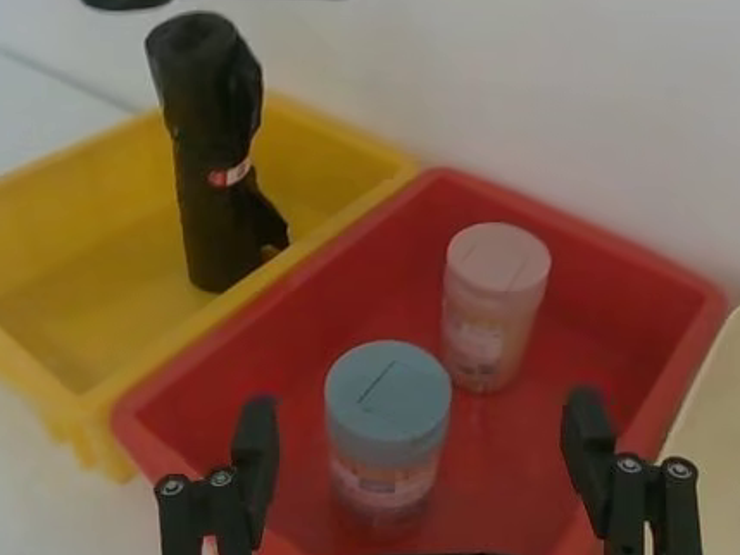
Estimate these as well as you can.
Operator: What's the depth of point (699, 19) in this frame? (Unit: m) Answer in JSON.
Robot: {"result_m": 0.293}
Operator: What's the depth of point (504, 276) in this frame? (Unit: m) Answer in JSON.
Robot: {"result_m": 0.317}
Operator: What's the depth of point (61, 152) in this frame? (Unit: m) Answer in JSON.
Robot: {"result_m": 0.415}
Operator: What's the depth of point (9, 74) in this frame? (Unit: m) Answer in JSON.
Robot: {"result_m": 0.622}
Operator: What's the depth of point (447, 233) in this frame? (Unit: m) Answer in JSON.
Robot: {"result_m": 0.417}
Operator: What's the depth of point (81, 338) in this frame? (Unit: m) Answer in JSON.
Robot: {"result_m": 0.395}
